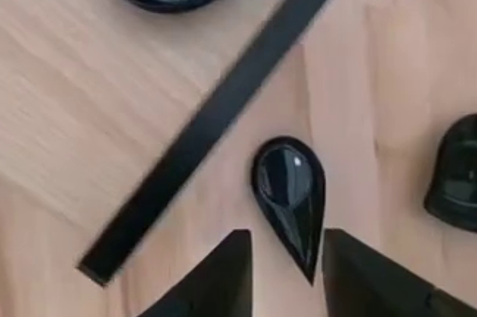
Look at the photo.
Would moving the gripper 110 mm in its pointing direction leave it still before the teardrop plate at (289, 191)? (Y/N) Y
